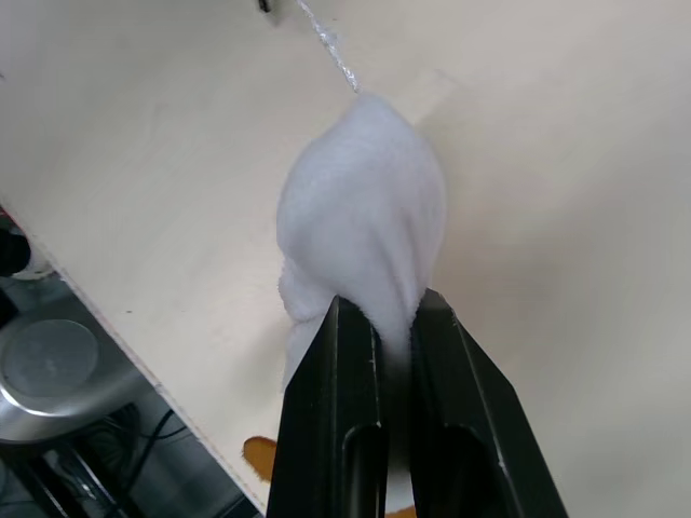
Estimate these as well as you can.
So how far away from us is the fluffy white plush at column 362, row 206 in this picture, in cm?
7.7

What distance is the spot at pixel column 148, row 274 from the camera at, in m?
0.181

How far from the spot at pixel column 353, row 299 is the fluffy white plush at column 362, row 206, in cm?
1.7

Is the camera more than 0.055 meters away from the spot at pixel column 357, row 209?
Yes

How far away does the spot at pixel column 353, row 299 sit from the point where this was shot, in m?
0.074

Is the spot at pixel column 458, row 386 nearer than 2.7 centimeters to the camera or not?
No

